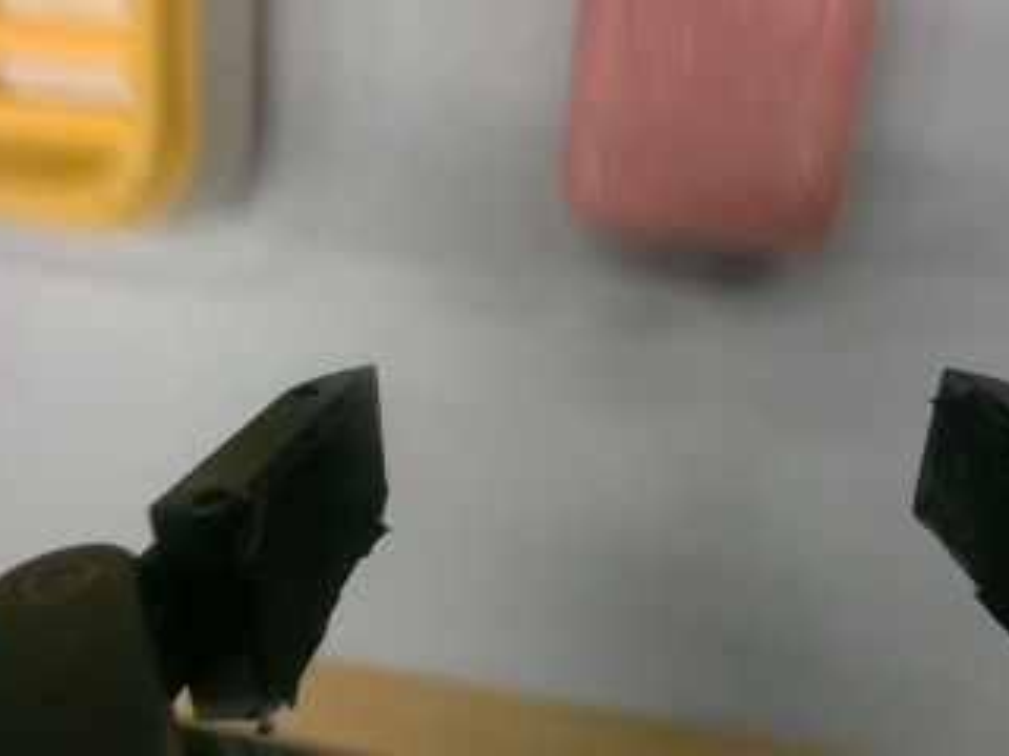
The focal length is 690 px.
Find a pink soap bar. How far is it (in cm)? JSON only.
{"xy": [714, 99], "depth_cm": 11.6}
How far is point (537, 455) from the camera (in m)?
0.17
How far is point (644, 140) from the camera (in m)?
0.12
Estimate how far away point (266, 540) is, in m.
0.07
